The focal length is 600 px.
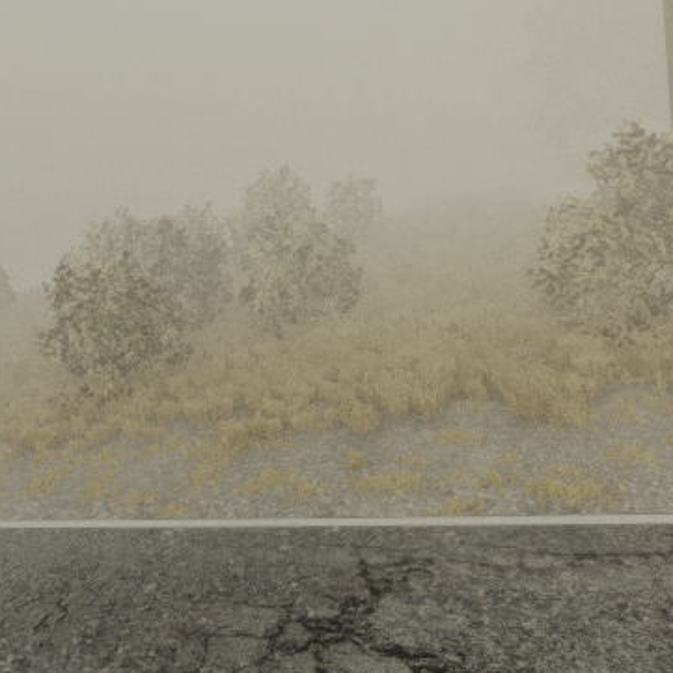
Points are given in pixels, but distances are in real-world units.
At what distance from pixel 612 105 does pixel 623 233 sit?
29.3 m

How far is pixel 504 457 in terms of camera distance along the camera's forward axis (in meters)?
8.34

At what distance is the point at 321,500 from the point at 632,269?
6.66 m

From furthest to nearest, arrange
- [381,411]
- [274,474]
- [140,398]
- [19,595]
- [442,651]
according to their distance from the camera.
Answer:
[140,398] → [381,411] → [274,474] → [19,595] → [442,651]

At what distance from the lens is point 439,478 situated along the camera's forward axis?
826 centimetres

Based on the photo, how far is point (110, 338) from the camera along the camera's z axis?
1173cm

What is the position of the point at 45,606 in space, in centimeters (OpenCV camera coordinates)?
(-325, 299, 652)

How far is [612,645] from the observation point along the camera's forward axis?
5.36 metres

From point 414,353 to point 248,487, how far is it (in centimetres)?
467

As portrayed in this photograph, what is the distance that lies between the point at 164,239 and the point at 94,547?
31.0 ft

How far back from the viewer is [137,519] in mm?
8062

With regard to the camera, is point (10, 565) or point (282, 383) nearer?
point (10, 565)

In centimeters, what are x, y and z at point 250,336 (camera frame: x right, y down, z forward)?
(-216, -3, 1451)

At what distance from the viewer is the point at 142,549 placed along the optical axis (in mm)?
7343

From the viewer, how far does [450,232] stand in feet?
68.6

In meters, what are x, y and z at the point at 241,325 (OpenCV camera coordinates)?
(-2.64, -0.33, 16.00)

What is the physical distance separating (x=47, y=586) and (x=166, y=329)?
6734mm

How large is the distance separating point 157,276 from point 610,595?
12720 mm

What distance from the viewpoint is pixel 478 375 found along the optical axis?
1081 cm

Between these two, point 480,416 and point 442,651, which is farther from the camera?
point 480,416

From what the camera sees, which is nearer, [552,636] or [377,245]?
[552,636]

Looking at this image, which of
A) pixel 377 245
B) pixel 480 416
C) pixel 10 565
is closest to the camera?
pixel 10 565

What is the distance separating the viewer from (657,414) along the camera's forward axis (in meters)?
8.97
